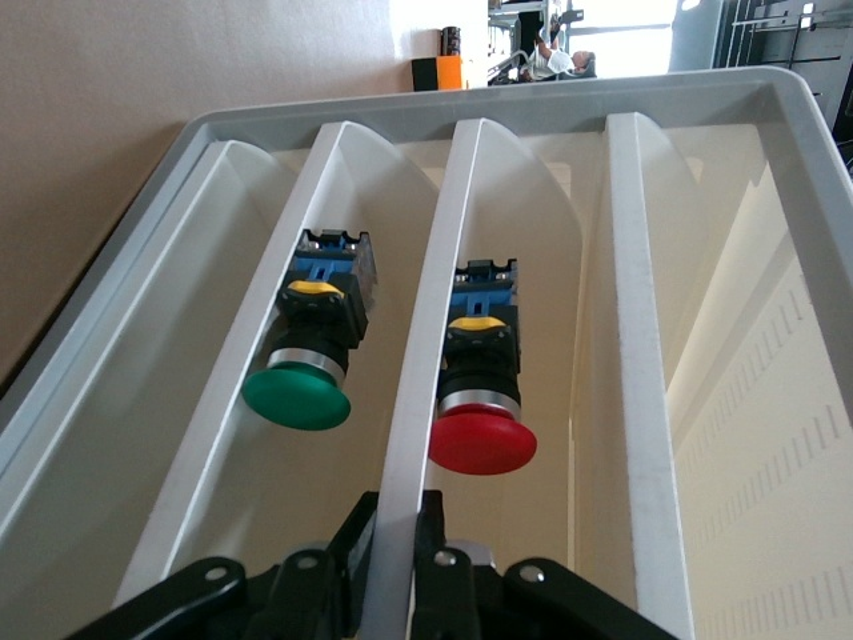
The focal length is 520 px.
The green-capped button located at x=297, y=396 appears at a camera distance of 17.8 cm.
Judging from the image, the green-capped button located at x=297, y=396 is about 3.6 cm long.
